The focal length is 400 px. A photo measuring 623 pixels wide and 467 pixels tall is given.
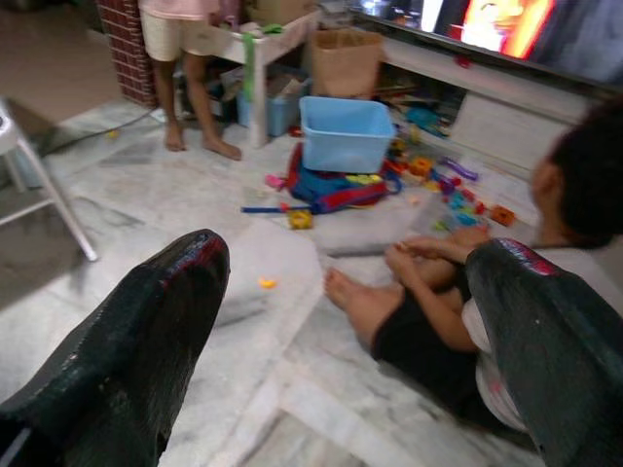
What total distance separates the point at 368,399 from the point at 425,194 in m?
0.754

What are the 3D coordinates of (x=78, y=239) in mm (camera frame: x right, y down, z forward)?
(-615, 25, 1029)

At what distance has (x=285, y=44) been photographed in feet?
4.345

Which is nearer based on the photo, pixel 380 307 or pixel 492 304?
pixel 492 304

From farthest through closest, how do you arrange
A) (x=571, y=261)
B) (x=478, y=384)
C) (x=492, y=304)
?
(x=478, y=384), (x=571, y=261), (x=492, y=304)

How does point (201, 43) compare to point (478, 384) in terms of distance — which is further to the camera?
point (201, 43)

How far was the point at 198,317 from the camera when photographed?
0.284 feet

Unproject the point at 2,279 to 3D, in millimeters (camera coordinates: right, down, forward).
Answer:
(-779, 124, 986)

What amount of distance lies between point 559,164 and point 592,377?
0.645m

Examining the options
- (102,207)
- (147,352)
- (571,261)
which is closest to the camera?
(147,352)

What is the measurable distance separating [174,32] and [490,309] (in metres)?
1.384

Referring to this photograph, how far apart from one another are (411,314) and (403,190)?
0.625 metres

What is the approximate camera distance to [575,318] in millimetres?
65

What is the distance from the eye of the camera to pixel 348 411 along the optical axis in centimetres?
86.0

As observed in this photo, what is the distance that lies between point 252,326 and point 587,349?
0.947 m

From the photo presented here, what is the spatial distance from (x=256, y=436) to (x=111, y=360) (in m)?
0.854

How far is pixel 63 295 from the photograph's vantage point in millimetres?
977

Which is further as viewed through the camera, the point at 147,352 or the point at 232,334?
the point at 232,334

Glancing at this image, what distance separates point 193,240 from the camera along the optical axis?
0.089 m

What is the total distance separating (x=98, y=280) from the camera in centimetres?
101.7

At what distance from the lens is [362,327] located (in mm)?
888

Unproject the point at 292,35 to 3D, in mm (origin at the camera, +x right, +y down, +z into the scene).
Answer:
(-72, -658, 1333)

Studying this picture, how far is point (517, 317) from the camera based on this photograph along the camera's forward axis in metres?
0.081
